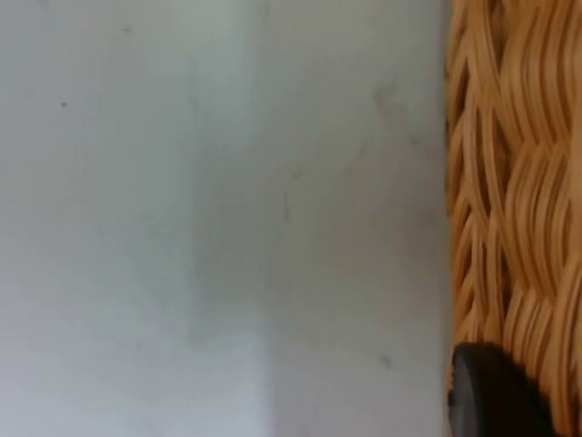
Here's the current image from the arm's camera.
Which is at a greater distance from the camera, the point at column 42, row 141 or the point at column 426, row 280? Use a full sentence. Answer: Checking the point at column 42, row 141 against the point at column 426, row 280, the farther from the camera turns out to be the point at column 426, row 280.
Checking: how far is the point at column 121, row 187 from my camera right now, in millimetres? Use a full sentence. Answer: As far as I can tell, the point at column 121, row 187 is 132 millimetres from the camera.
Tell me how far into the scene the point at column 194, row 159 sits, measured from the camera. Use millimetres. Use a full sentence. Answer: The depth of the point at column 194, row 159 is 136 millimetres.
